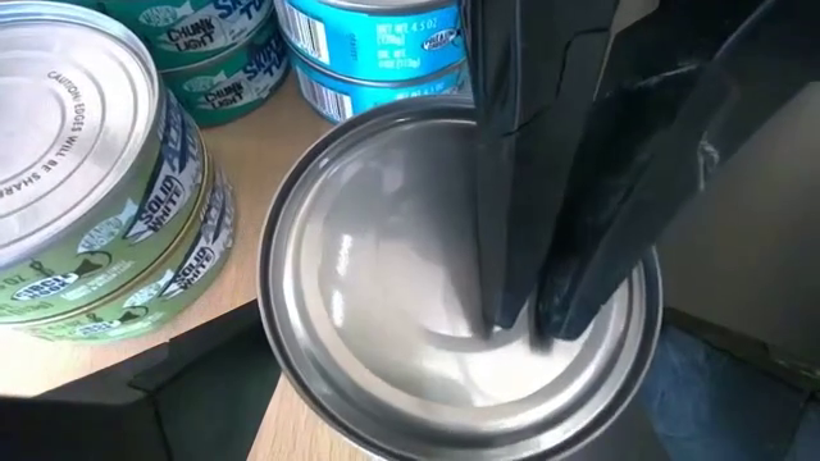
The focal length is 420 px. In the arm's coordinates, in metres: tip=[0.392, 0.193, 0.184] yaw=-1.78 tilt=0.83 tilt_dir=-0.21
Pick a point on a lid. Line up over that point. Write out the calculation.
Lid: at (436, 346)
Going straight down, the gripper lands at: (452, 307)
Offset right in the image ≈ -0.005 m
Offset up in the image ≈ -0.010 m
Image right, in the arm's axes = (cos(yaw), sin(yaw)) = (cos(-1.78), sin(-1.78)) = (-0.208, -0.978)
Image up, in the arm's axes = (-sin(yaw), cos(yaw)) = (0.978, -0.208)
Move = offset right × image right + offset up × image up = -0.005 × (-0.208, -0.978) + (-0.010) × (0.978, -0.208) = (-0.009, 0.007) m
Target = tip + move = (0.392, 0.193) + (-0.009, 0.007) = (0.383, 0.200) m
Length of the move = √((-0.009)² + 0.007²) = 0.011 m
Lined up before the move (within 0.02 m)? 0.011 < 0.02, so yes
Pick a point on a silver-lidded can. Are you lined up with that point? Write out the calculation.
Silver-lidded can: at (372, 295)
Going straight down, the gripper lands at: (452, 307)
Offset right in the image ≈ -0.021 m
Offset up in the image ≈ 0.002 m
Image right, in the arm's axes = (cos(yaw), sin(yaw)) = (cos(-1.78), sin(-1.78)) = (-0.208, -0.978)
Image up, in the arm's axes = (-sin(yaw), cos(yaw)) = (0.978, -0.208)
Move = offset right × image right + offset up × image up = -0.021 × (-0.208, -0.978) + 0.002 × (0.978, -0.208) = (0.006, 0.020) m
Target = tip + move = (0.392, 0.193) + (0.006, 0.020) = (0.398, 0.213) m
Length of the move = √(0.006² + 0.020²) = 0.021 m
Lined up (within 0.02 m)? 0.021 ≥ 0.02, so no
